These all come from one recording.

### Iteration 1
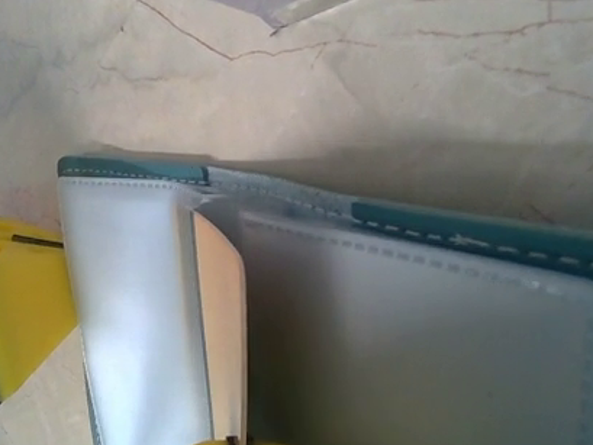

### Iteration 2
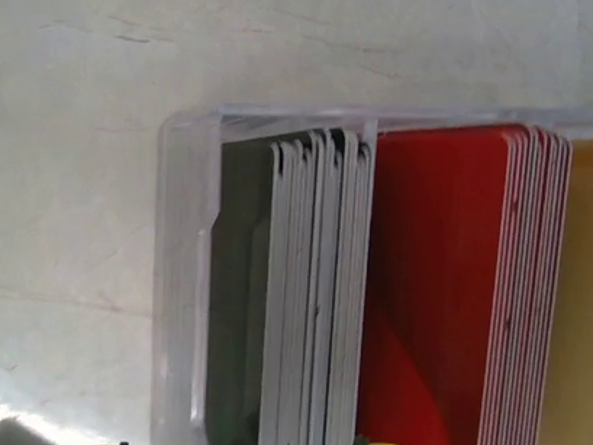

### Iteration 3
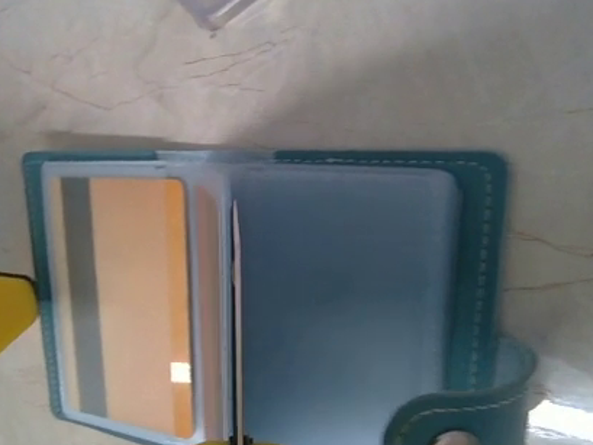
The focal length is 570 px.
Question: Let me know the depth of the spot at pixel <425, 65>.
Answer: 13.8cm

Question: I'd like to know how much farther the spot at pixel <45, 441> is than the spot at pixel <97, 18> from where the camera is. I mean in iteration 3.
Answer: 5.3cm

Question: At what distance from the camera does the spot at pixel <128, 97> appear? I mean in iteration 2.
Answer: 16.6cm

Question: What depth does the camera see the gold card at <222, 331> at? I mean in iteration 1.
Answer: 10.8cm

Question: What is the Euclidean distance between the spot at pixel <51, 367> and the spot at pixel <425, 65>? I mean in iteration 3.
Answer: 16.6cm

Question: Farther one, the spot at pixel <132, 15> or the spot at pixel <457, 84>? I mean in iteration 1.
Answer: The spot at pixel <132, 15>

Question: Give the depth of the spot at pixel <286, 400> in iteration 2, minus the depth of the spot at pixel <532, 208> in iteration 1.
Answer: 4.1cm

